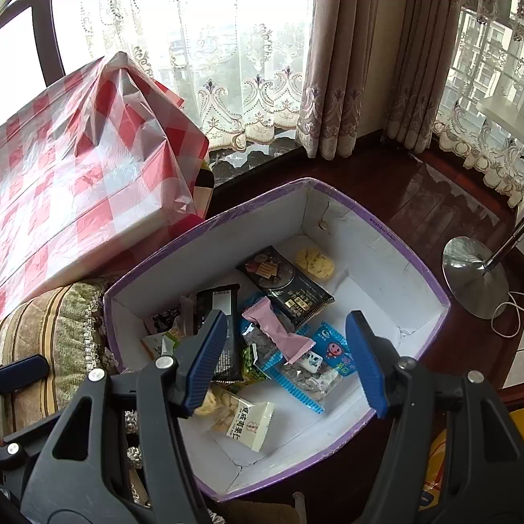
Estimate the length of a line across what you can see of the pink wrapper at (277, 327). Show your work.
Physical span ≈ 8.3 cm
Edges: (254, 304), (303, 354)
Span in the image = √((303 - 254)² + (354 - 304)²) = 70 px
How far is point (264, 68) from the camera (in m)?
0.834
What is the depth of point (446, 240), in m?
1.118
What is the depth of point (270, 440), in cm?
23.1
